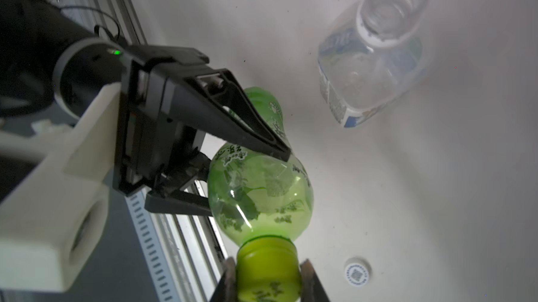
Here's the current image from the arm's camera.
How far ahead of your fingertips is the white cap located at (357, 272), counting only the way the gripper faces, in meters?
approx. 0.116 m
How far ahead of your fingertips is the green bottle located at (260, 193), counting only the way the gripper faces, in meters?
approx. 0.025 m
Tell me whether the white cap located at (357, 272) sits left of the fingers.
no
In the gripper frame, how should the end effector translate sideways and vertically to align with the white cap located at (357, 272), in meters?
right by 0.117 m, down by 0.159 m
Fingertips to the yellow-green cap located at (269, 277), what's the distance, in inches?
approx. 0.7 in
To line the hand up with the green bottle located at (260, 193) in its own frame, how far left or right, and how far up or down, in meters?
left by 0.005 m, up by 0.025 m
